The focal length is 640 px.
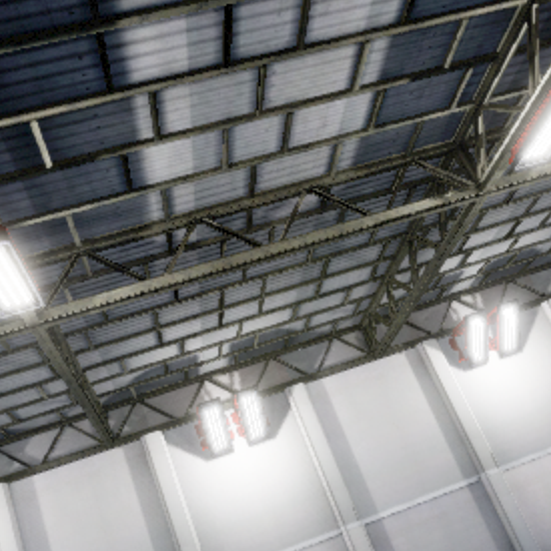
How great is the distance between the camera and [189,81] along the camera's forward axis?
809 cm

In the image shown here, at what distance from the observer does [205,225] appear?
11.0 metres

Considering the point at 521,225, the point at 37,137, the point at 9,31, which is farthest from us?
the point at 521,225

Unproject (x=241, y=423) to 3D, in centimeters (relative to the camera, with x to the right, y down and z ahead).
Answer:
(-90, 397, 1648)

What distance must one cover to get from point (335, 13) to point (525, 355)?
13.1 metres

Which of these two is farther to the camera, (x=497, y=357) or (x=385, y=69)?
(x=497, y=357)

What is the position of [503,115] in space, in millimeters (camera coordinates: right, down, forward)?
(3909, -2647, 11631)

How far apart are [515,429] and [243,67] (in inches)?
517

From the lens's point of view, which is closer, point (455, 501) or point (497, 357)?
point (455, 501)

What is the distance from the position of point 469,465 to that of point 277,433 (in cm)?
516

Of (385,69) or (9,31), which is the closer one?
(9,31)

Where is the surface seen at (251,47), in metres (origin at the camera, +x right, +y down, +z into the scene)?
(-0.30, -2.65, 8.13)

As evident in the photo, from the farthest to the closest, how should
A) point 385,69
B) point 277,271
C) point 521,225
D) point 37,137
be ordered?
1. point 521,225
2. point 277,271
3. point 385,69
4. point 37,137

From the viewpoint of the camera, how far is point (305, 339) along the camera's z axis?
17.8 m

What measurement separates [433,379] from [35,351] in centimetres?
1051

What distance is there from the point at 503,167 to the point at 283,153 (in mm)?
3553

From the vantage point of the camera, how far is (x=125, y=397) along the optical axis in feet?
54.2

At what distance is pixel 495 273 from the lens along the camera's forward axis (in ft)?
62.0

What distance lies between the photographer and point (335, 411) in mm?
16940

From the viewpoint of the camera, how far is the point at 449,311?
18789 mm

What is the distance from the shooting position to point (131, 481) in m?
15.5

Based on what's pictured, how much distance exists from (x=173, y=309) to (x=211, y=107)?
18.0ft

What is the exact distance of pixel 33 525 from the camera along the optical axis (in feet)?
48.6
